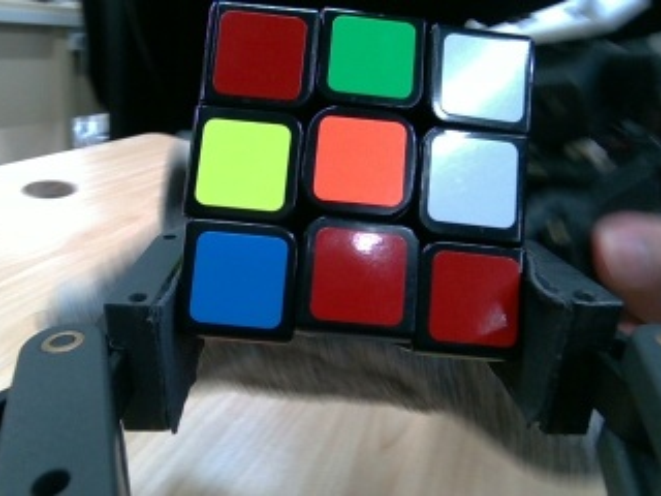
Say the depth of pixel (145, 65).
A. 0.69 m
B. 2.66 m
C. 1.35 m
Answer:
C. 1.35 m
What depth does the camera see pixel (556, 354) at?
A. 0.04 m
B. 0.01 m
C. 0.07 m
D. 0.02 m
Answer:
C. 0.07 m
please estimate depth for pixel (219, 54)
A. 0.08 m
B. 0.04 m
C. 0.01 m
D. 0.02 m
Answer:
A. 0.08 m
